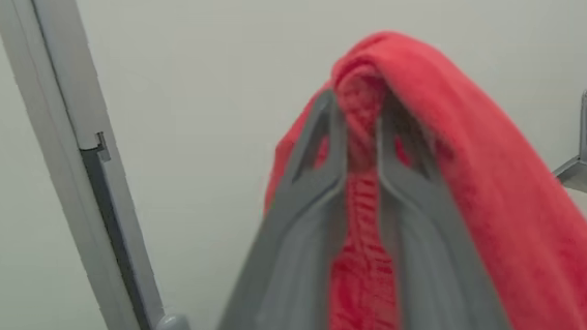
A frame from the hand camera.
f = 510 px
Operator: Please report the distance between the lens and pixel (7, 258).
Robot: Pixel (7, 258) appears at a camera distance of 57.0 centimetres.
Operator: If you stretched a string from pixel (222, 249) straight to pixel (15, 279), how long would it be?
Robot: In the real scene, pixel (222, 249) and pixel (15, 279) are separated by 22.5 centimetres, point to point.
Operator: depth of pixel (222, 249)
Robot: Pixel (222, 249) appears at a camera distance of 70.2 centimetres.
